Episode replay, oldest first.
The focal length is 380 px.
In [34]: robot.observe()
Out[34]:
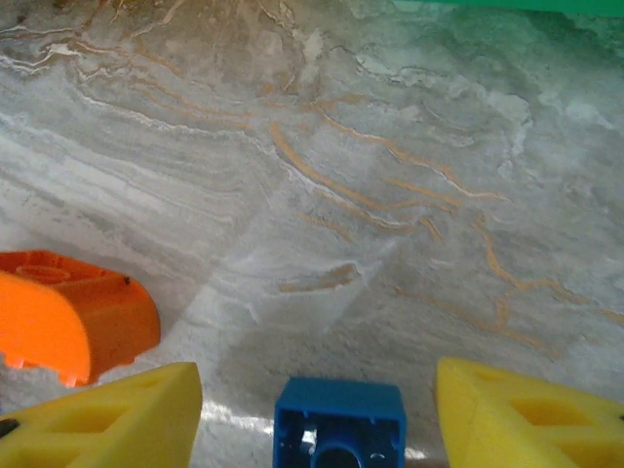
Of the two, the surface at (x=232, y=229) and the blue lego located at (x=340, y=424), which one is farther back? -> The surface at (x=232, y=229).
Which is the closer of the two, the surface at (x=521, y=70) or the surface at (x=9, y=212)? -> The surface at (x=521, y=70).
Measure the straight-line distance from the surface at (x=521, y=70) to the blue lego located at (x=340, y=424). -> 109 mm.
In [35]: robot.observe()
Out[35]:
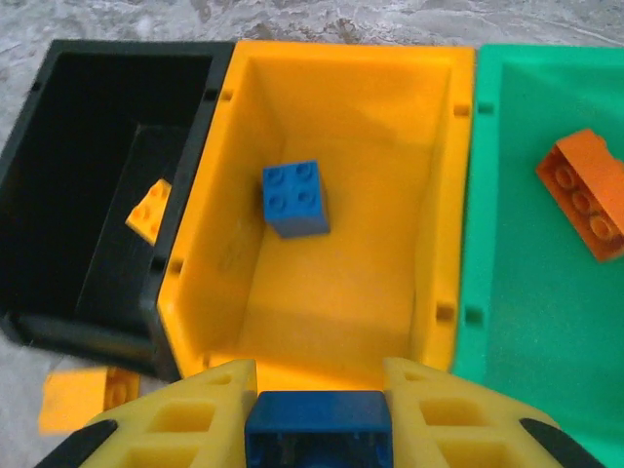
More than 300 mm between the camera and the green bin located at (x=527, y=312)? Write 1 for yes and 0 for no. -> 0
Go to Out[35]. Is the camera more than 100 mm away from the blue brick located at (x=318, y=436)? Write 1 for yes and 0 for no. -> 0
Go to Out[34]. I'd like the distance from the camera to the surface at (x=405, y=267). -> 111 mm.
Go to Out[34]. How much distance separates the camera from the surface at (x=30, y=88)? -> 128 mm.
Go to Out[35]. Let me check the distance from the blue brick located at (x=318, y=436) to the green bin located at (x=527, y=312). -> 177 mm.
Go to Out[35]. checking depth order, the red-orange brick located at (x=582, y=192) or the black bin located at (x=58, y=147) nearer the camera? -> The red-orange brick.
